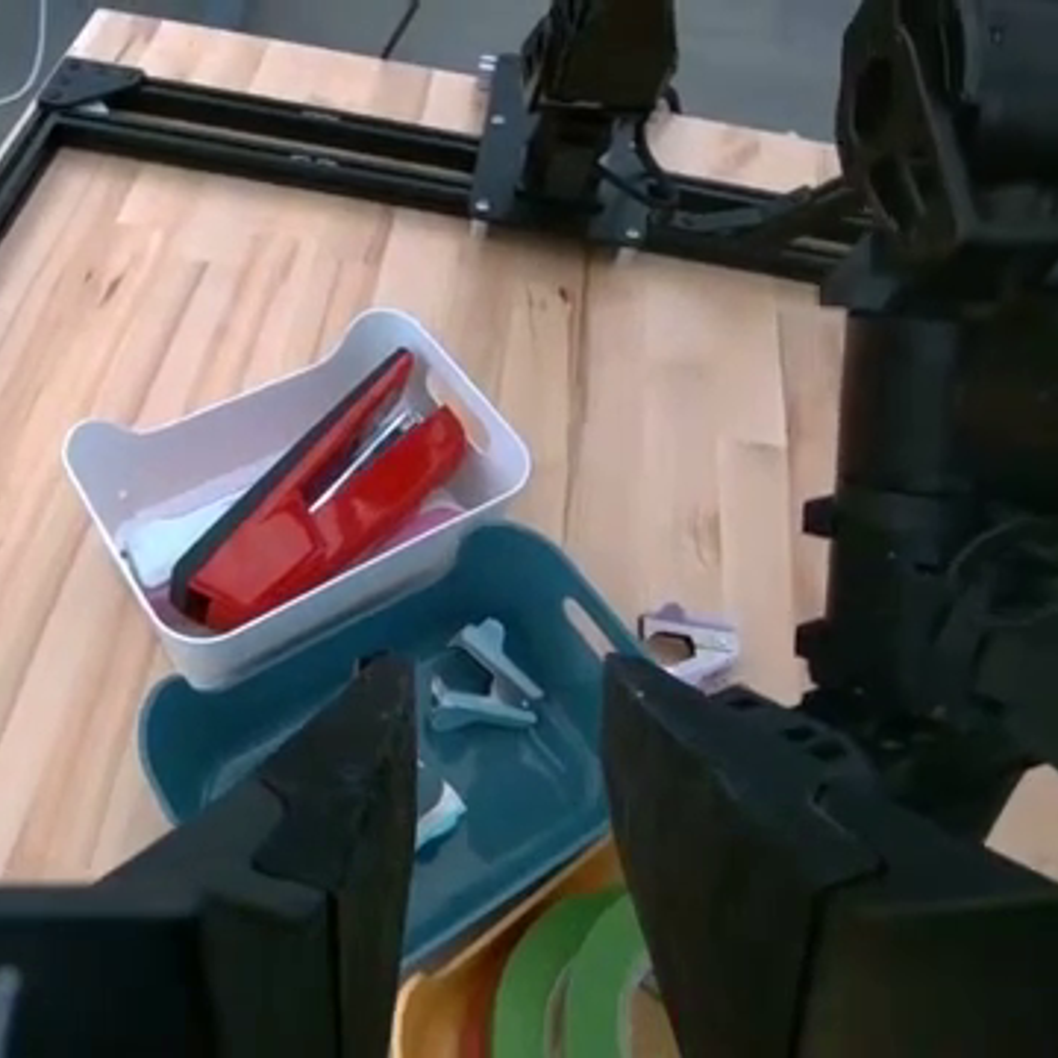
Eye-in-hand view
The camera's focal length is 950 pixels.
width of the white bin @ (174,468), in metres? 0.199 metres
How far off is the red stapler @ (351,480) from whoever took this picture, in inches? 18.3 inches
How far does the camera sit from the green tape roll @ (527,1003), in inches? 13.6 inches
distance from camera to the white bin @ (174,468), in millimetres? 494 millimetres
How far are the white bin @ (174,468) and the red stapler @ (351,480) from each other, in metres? 0.099 metres
